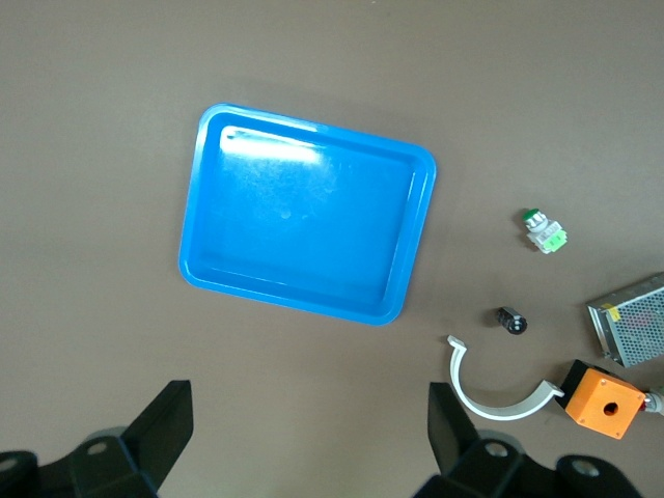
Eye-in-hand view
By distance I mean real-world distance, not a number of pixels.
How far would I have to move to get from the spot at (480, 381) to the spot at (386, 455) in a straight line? ~20.1 centimetres
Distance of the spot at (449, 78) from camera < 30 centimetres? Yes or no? no
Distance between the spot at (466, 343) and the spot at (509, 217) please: ~20.5 centimetres
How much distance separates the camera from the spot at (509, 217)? ~59.1 centimetres
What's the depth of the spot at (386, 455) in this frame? ~66.7 centimetres
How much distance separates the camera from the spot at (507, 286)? ~61.0 centimetres
